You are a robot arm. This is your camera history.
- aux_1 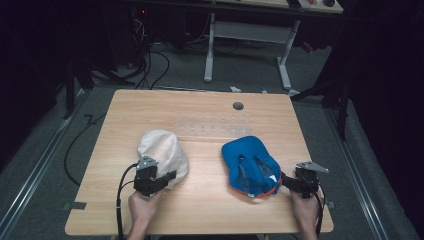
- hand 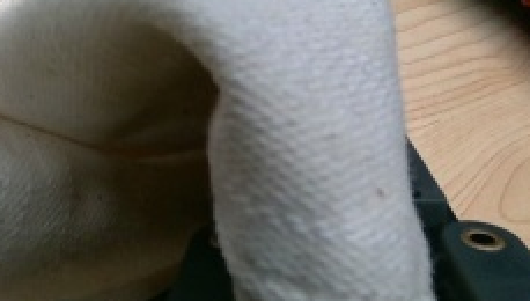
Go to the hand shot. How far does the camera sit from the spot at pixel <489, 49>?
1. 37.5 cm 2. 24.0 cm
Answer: 2
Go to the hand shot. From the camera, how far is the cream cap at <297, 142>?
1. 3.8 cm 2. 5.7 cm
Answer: 2
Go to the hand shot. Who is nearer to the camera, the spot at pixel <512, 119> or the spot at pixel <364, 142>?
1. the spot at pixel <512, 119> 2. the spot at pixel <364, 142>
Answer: 2
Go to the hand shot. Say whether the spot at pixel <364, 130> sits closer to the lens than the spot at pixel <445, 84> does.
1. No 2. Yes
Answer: 2
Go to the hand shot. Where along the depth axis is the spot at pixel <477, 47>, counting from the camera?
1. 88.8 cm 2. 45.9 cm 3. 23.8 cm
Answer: 3
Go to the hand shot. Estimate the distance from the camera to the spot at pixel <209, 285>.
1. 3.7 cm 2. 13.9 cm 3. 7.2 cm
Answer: 3
